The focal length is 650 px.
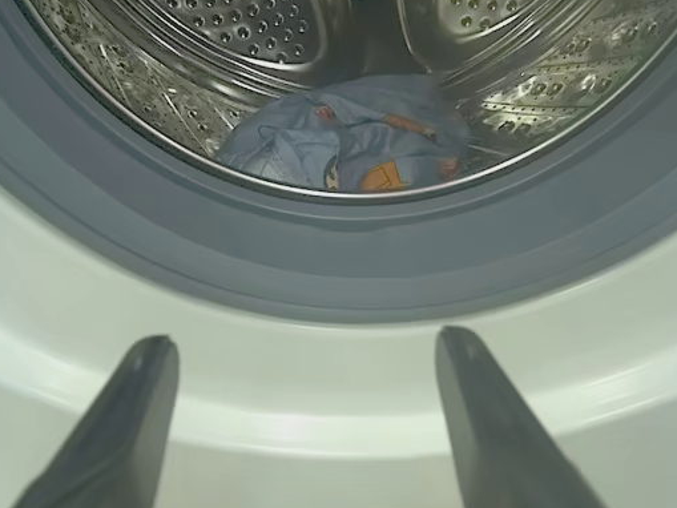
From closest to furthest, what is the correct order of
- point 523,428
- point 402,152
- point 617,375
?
point 523,428
point 617,375
point 402,152

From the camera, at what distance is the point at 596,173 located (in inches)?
10.65

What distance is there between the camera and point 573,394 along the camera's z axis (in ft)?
1.050

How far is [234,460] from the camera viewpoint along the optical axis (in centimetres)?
33.5

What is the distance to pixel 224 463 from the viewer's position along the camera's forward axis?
1.103 feet

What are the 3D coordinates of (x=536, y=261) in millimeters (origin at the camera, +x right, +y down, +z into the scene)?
(80, 3, 270)

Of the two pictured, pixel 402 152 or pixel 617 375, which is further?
pixel 402 152

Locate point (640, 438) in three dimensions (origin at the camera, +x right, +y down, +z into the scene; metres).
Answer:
(0.151, 0.093, 0.335)

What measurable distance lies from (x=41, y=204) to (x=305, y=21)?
0.336 m

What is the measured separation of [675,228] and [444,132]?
0.223 m

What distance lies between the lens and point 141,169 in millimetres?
275

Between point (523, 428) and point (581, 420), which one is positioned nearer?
point (523, 428)

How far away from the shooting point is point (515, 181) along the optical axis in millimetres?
295

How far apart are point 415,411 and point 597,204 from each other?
0.448 feet

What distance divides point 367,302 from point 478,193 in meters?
0.072

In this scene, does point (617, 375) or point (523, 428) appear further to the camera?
point (617, 375)

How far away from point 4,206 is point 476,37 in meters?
0.409

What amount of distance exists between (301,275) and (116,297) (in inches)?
3.06

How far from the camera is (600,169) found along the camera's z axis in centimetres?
27.0

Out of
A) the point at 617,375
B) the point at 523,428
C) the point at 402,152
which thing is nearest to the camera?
the point at 523,428

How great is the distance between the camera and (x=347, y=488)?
0.359 metres

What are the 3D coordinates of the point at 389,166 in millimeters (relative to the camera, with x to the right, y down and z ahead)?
(33, -56, 429)

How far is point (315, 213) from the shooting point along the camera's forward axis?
12.15 inches
